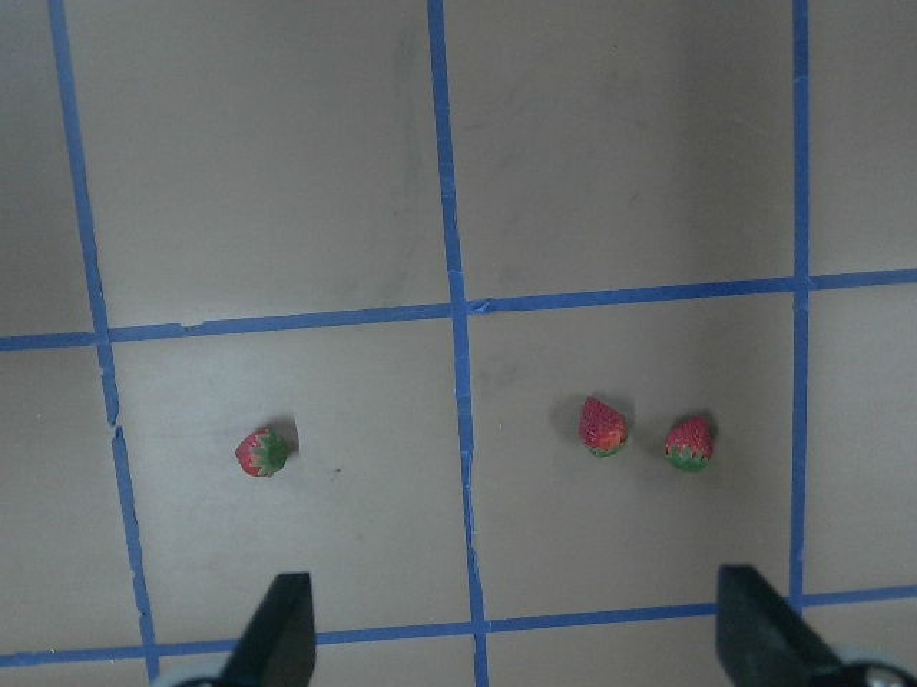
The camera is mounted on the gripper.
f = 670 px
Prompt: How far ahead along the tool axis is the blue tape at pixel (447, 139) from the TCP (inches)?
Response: 11.6 in

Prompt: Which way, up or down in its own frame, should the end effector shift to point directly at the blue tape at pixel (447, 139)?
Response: up

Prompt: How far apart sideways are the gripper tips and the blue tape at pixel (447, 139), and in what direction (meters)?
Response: 0.024 m to the left

